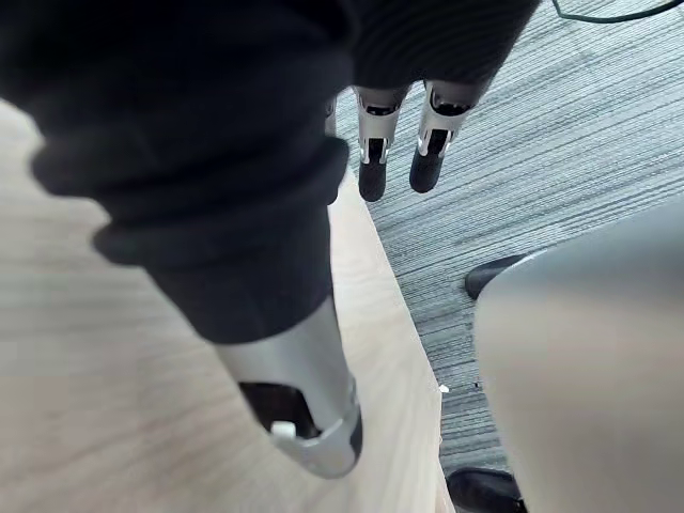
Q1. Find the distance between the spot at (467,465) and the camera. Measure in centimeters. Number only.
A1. 55.4

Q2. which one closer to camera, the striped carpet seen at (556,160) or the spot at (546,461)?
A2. spot at (546,461)

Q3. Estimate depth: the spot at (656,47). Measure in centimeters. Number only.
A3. 48.6

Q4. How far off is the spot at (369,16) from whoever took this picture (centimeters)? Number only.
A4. 5.6

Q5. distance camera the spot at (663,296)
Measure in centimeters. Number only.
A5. 7.5

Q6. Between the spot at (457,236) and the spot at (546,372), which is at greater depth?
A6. spot at (457,236)

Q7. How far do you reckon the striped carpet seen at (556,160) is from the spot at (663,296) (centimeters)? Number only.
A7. 57.0

